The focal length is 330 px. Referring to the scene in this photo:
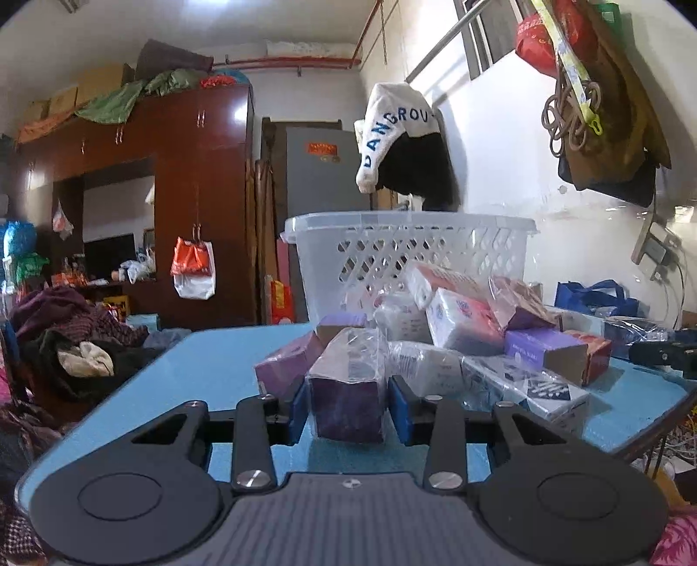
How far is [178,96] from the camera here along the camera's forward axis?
2.04 metres

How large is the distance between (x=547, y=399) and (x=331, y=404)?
9.4cm

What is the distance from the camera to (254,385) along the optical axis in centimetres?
24.3

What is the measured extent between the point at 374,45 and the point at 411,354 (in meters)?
3.13

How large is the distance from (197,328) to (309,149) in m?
1.84

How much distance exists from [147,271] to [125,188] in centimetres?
103.9

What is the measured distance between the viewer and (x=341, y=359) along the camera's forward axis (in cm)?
15.0

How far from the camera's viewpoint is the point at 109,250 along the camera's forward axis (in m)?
2.37

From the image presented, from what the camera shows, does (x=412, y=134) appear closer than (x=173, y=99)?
Yes

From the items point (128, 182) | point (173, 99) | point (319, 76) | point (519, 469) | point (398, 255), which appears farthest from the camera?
point (319, 76)

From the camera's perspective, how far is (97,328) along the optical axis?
1.06 meters

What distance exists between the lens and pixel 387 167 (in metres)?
1.38

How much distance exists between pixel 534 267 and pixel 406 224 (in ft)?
3.00

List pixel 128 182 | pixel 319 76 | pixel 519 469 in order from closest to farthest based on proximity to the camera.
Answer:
pixel 519 469
pixel 128 182
pixel 319 76

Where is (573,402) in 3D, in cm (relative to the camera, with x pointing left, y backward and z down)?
(-9.9, -11.3, 4.1)

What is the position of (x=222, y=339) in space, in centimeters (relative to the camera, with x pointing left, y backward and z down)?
(15.8, -38.6, 3.8)

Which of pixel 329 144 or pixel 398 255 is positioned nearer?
pixel 398 255

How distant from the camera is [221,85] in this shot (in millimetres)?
2114

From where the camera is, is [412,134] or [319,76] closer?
[412,134]

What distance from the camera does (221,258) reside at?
2.38 meters

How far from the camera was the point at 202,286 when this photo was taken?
2.32 m

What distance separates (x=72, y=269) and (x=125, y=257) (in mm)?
624

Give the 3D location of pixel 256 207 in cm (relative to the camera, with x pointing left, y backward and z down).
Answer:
(79.5, -265.2, -88.3)
